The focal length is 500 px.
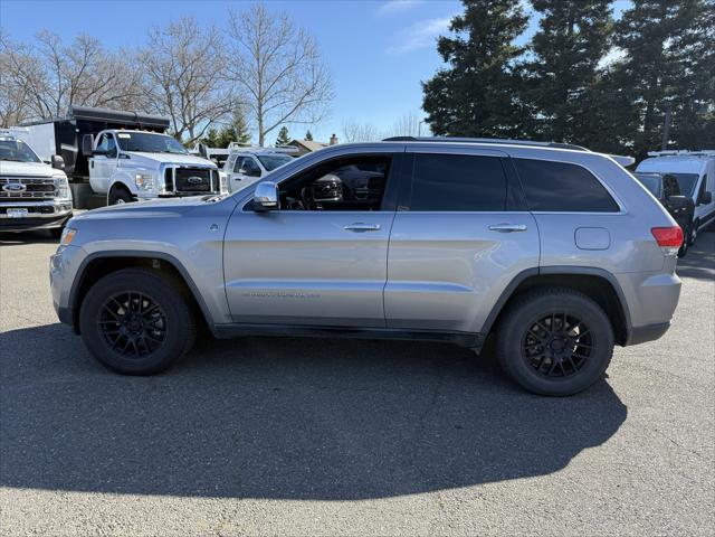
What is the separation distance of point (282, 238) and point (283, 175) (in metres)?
0.53

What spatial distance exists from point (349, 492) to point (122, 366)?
2.24 metres

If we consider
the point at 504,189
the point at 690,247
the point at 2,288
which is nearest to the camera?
the point at 504,189

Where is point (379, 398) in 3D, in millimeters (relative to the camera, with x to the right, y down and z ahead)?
(161, 961, 3686)

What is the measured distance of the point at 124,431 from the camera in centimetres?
315

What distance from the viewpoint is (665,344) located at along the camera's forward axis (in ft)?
16.8

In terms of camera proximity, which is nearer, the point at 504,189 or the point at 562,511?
the point at 562,511

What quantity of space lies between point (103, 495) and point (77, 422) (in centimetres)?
87

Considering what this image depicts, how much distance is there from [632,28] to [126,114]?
976 inches

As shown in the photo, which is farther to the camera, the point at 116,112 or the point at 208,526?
the point at 116,112

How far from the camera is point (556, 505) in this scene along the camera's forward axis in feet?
8.44

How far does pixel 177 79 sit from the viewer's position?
41906mm

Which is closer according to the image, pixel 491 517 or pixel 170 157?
pixel 491 517

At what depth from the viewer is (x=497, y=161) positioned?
3783mm

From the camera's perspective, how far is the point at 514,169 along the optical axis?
3.76m

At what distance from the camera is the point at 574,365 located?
3.77 metres

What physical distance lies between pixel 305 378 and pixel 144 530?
1794mm

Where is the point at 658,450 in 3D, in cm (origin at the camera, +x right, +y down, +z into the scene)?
(187, 113, 311)

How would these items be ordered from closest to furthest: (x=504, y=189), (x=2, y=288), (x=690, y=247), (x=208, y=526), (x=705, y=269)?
(x=208, y=526), (x=504, y=189), (x=2, y=288), (x=705, y=269), (x=690, y=247)

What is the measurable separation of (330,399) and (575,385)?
1843 millimetres

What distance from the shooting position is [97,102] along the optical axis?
149 ft

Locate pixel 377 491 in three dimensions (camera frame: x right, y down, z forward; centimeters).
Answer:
(10, 118, 264)

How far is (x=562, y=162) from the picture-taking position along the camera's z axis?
3760mm
